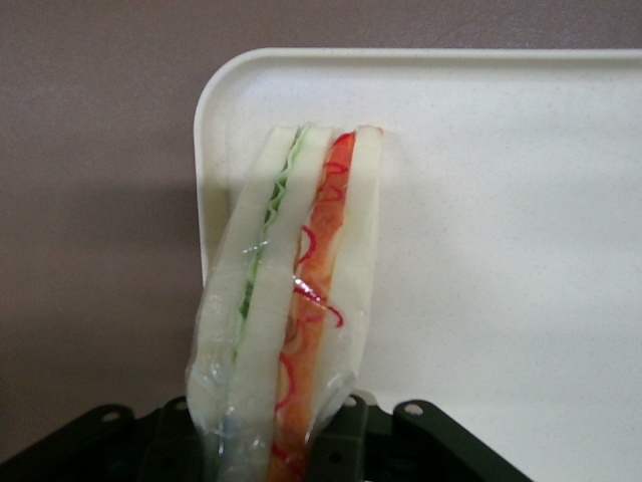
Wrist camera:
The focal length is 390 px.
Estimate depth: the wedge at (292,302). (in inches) around 4.7 in
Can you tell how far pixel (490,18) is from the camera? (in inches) around 6.3 in
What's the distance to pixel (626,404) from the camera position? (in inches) around 7.7 in
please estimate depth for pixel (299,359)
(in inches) around 4.3 in
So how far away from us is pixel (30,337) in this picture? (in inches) around 8.7 in
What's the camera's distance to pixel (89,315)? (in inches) around 8.5 in
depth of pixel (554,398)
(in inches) around 7.8 in
